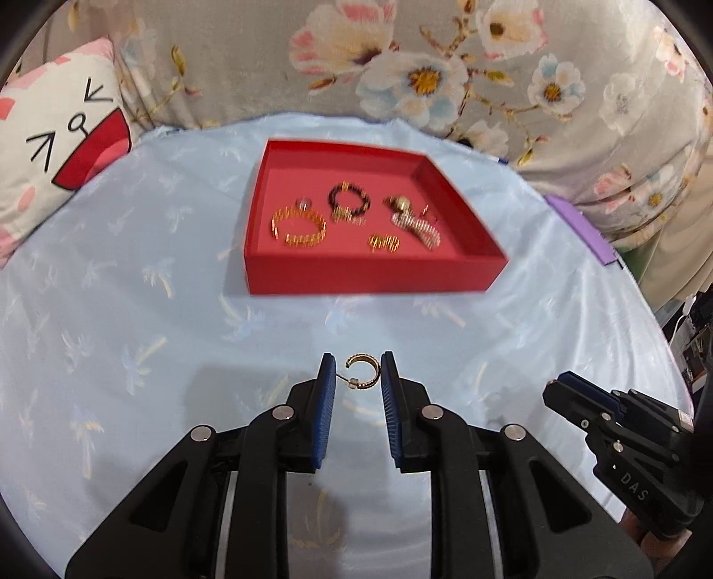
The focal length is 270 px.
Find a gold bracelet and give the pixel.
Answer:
(297, 227)

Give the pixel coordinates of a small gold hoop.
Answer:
[383,243]

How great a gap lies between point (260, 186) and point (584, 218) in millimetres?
837

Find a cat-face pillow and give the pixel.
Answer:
(58, 147)

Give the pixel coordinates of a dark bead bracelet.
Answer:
(349, 197)

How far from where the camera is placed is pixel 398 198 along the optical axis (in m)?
0.333

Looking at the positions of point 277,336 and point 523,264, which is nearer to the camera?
point 277,336

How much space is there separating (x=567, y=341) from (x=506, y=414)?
0.498ft

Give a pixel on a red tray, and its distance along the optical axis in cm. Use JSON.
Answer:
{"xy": [357, 281], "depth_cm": 22.5}

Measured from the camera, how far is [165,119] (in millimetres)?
387

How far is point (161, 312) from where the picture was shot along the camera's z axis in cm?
18.5

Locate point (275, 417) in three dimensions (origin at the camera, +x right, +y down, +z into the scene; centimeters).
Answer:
(-2.4, 3.7, 7.2)

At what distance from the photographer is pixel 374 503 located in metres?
0.131

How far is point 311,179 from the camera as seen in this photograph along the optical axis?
0.355m

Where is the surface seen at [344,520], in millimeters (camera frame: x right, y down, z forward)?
(-7, 139, 121)

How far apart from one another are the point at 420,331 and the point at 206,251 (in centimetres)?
21.4

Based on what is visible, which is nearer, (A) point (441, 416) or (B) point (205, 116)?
(A) point (441, 416)

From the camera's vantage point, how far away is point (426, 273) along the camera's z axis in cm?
23.3

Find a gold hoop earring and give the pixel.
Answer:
(363, 372)

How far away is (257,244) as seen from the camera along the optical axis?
0.253m

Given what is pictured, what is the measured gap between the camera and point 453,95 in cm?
43.8

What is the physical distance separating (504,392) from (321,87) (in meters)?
0.557
